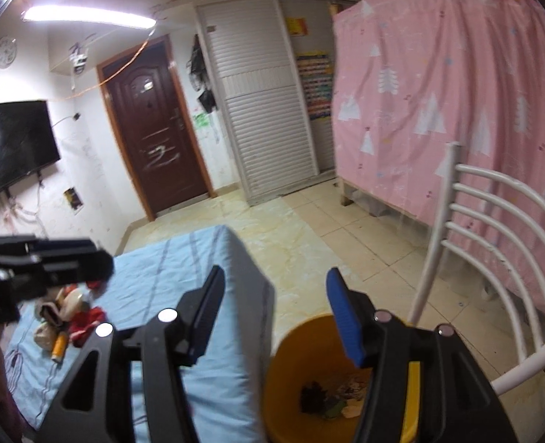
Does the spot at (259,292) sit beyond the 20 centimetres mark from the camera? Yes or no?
yes
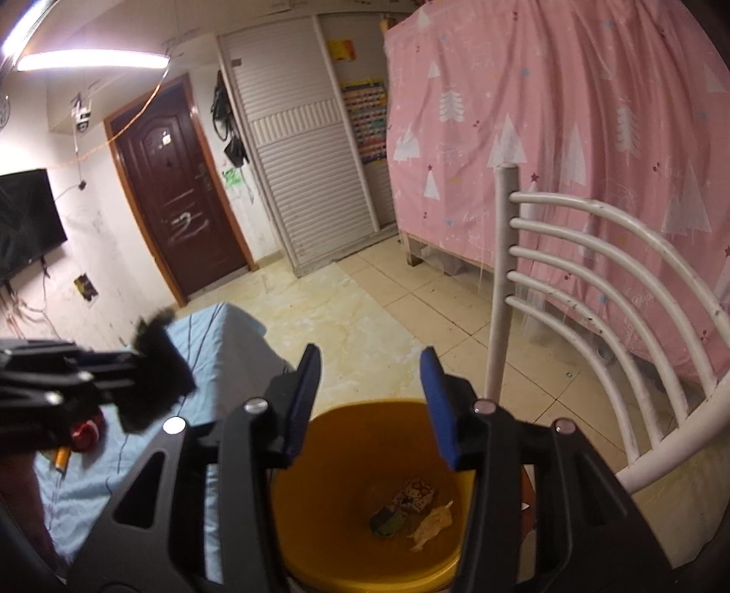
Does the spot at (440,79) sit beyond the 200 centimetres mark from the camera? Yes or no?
no
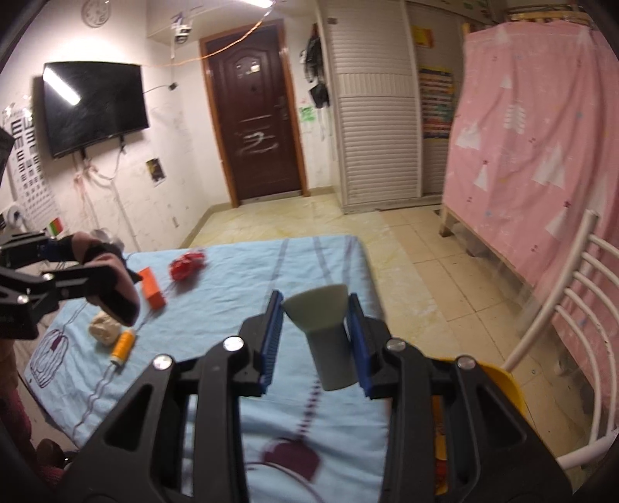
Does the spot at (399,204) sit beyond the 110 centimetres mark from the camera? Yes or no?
yes
